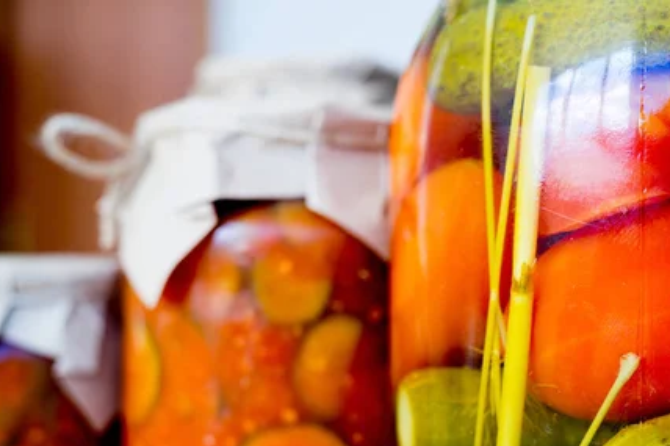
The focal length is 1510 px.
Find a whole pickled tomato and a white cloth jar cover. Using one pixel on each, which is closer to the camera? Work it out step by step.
Whole pickled tomato: at (644, 138), depth ≈ 35.5 cm
White cloth jar cover: at (238, 158), depth ≈ 48.5 cm
Depths: 35.5 < 48.5
Closer to the camera: whole pickled tomato
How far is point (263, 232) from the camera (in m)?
0.48
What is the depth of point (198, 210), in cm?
48.1
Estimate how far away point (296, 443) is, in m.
0.47
